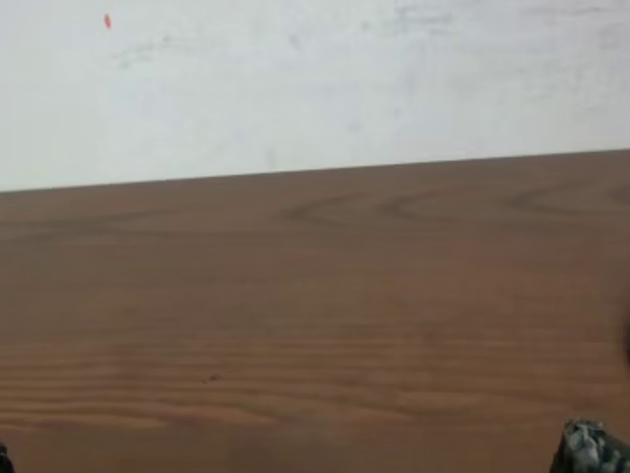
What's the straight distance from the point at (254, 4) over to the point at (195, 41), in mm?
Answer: 66 mm.
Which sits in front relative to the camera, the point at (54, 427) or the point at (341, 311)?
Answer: The point at (54, 427).
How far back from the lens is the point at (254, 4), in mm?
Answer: 535 mm.
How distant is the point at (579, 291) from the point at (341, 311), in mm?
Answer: 160 mm.
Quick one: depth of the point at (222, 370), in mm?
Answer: 347 mm.
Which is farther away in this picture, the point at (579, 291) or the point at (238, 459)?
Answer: The point at (579, 291).
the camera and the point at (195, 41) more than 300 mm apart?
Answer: Yes.
